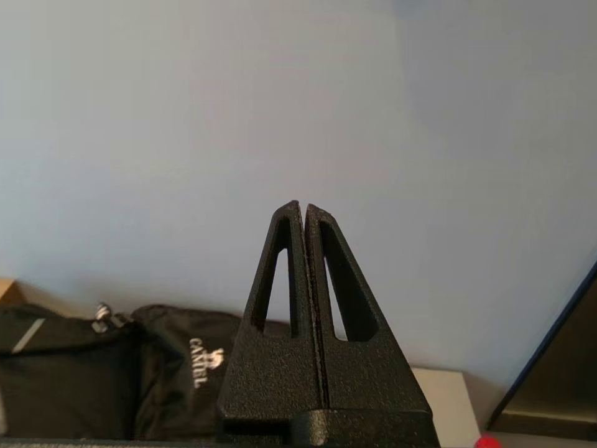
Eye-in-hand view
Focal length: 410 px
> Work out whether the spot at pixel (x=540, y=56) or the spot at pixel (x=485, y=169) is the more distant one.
the spot at pixel (x=485, y=169)
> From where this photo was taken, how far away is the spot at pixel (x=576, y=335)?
79.4 cm
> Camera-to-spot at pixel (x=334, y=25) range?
47.0 cm
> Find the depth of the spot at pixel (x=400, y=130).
54.3 cm
